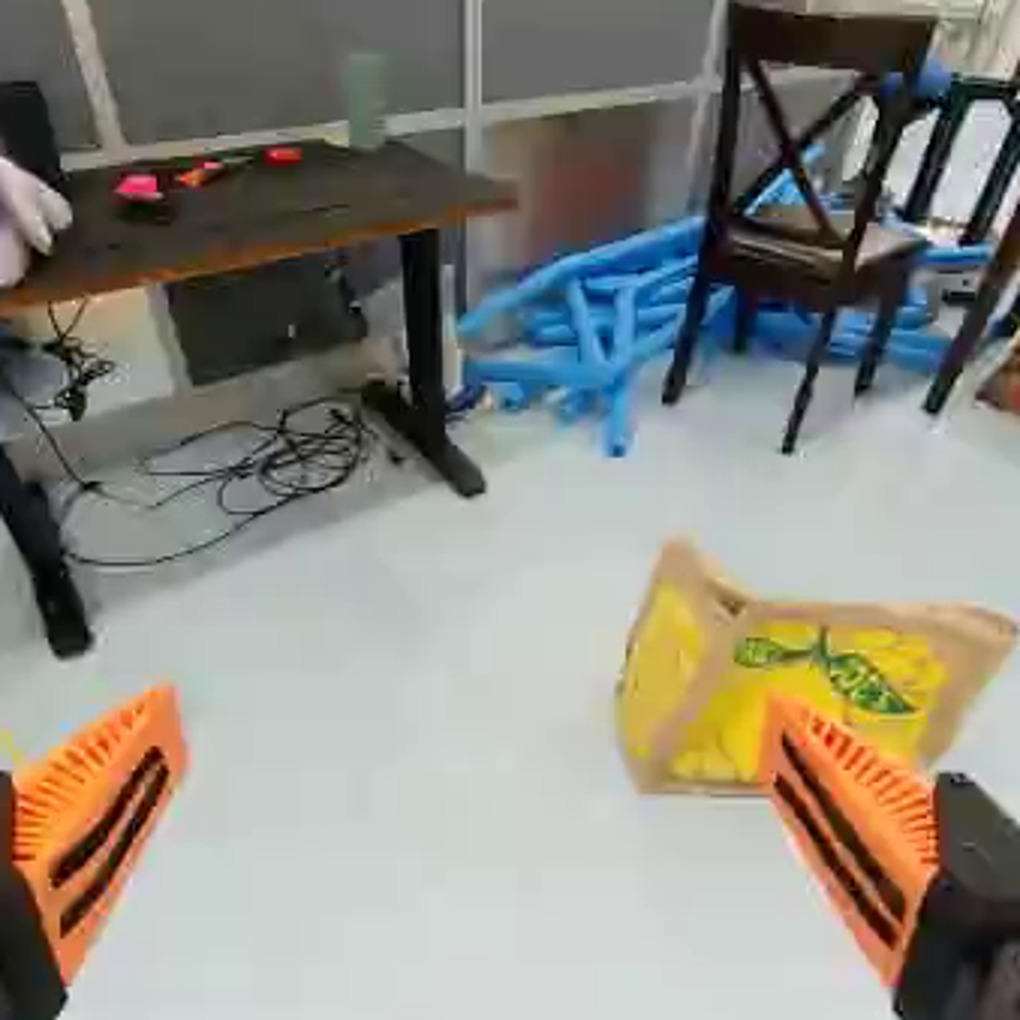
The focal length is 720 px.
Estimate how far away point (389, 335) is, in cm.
200.3
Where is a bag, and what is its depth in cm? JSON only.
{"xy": [898, 672], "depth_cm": 102.5}
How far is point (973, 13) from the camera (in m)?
5.86
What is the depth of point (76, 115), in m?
1.41
